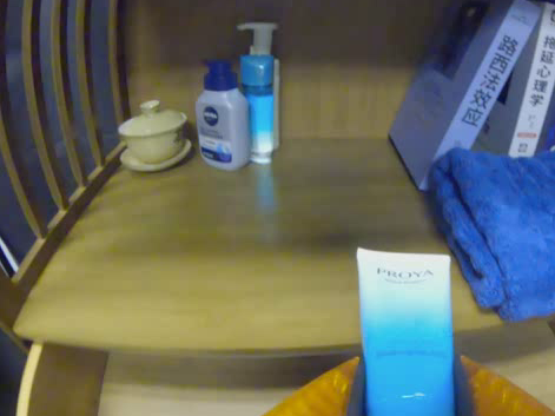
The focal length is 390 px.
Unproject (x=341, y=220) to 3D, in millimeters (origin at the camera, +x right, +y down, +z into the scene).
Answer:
(57, 13, 346)

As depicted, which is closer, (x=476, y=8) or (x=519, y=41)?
(x=519, y=41)

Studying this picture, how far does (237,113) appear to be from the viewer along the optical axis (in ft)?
1.31

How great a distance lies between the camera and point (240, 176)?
0.43 m

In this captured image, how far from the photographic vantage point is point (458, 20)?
0.36m

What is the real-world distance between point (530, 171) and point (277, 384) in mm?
319

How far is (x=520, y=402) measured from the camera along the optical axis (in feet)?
0.28

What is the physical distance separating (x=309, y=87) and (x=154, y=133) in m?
0.20

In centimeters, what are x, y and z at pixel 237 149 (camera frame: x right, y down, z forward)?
(-4.7, -7.3, 42.3)

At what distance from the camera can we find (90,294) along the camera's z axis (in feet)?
0.92

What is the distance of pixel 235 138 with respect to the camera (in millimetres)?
415

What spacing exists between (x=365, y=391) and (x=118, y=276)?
0.24 metres

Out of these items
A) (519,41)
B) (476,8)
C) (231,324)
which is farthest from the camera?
(476,8)

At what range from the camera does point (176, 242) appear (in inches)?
13.10

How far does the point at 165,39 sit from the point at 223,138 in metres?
0.18

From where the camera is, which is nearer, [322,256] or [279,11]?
[322,256]

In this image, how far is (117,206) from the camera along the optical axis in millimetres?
389

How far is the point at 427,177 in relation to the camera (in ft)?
1.19

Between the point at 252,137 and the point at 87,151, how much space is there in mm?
194

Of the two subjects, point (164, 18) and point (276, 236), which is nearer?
point (276, 236)

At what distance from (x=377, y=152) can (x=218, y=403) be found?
0.37m

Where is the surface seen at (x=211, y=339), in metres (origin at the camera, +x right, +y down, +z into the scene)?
(-0.049, 0.095, 0.239)

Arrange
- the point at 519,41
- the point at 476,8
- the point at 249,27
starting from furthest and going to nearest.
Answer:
1. the point at 249,27
2. the point at 476,8
3. the point at 519,41
